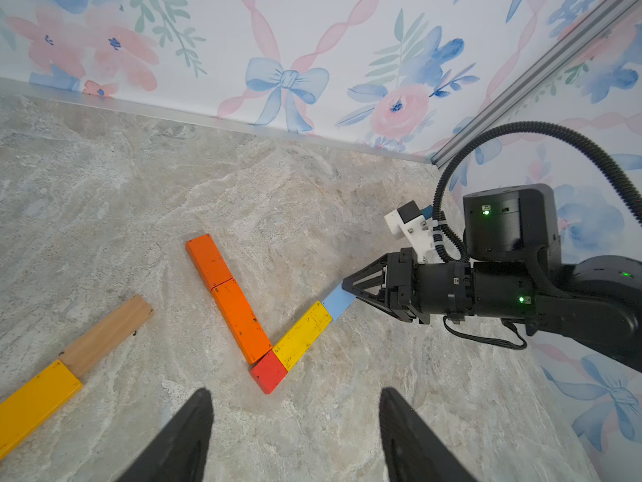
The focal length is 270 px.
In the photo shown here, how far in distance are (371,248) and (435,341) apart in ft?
0.573

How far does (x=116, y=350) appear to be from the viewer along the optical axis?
0.236 meters

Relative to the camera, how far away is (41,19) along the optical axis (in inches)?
10.79

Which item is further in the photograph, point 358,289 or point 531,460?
point 531,460

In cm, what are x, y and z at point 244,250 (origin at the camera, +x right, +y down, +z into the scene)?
(-10.3, 1.3, 35.0)

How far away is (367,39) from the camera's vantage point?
1.432 ft

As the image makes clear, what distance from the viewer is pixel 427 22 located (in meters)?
0.448

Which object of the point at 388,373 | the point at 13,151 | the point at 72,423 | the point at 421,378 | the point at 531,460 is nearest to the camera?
the point at 72,423

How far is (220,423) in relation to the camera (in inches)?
10.04

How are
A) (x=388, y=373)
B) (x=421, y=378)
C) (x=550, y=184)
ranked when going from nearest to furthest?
1. (x=388, y=373)
2. (x=421, y=378)
3. (x=550, y=184)

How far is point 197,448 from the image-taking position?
3.00 inches

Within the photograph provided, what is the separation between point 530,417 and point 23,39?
886mm

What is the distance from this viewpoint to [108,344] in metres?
0.224

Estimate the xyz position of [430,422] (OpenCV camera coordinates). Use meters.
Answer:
(0.149, 0.235, 0.383)

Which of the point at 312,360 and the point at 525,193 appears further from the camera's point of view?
the point at 312,360

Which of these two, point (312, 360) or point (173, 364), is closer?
point (173, 364)

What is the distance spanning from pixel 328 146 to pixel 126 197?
365 mm

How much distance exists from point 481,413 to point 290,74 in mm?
587

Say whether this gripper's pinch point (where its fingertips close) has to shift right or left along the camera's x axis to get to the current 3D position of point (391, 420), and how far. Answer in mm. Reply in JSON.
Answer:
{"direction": "right", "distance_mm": 30}

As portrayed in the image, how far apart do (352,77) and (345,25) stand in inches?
3.37

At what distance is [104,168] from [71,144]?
4.3 centimetres

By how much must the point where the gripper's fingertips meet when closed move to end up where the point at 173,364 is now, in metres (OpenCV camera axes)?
(-0.139, 0.063, 0.161)

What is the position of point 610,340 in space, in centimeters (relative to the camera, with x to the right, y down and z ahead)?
(21.4, 6.9, 22.0)

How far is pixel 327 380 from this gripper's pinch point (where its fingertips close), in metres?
0.263

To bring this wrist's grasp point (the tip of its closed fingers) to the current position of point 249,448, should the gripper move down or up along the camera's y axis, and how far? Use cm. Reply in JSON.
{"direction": "down", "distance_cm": 14.1}

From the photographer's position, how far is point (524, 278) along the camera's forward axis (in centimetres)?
26.5

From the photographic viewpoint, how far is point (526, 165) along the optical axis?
64.8cm
